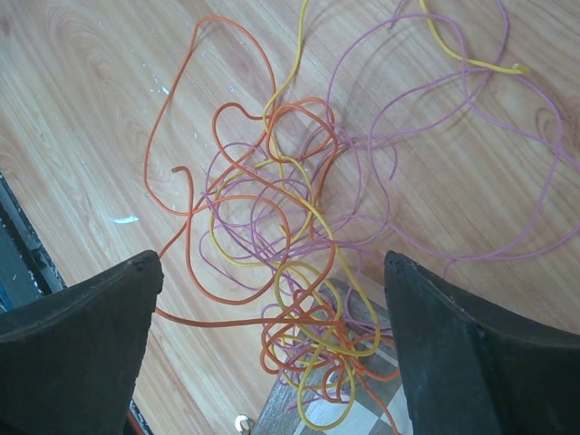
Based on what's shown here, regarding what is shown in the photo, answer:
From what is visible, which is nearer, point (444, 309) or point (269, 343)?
point (444, 309)

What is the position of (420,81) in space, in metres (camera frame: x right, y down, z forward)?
(0.062, -0.065, 0.185)

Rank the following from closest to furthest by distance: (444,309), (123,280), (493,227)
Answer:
(444,309) → (123,280) → (493,227)

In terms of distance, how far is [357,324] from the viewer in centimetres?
19.5

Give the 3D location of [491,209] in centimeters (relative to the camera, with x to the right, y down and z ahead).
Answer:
(9.3, -0.4, 18.0)

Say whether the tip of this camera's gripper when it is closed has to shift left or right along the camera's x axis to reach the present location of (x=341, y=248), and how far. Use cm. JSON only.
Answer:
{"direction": "right", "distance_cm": 3.7}

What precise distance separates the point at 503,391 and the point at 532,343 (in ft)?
0.033

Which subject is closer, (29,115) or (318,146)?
(318,146)

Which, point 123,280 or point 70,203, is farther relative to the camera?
point 70,203

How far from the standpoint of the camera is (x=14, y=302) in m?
0.397

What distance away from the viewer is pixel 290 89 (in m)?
0.217

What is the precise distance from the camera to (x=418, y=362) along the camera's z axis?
10.9cm

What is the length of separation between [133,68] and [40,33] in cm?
11.4

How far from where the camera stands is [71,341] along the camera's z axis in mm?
87

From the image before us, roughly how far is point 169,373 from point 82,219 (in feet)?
0.483

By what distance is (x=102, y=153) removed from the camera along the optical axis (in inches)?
11.78

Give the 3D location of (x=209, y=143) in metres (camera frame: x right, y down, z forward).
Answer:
(-0.052, -0.048, 0.249)

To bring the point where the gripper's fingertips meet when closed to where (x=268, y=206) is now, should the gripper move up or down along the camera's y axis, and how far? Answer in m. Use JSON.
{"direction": "up", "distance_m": 0.024}

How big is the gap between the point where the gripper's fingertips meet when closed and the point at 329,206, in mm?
79

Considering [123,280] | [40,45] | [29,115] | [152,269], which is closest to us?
[123,280]

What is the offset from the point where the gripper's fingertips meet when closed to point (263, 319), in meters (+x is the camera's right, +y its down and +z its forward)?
(-0.008, 0.047, 0.095)

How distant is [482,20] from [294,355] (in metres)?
0.194

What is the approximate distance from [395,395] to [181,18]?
0.824 feet

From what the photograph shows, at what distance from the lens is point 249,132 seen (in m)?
0.234

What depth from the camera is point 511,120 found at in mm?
171

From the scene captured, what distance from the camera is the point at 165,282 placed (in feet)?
0.951

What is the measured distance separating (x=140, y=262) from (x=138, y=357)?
0.031 meters
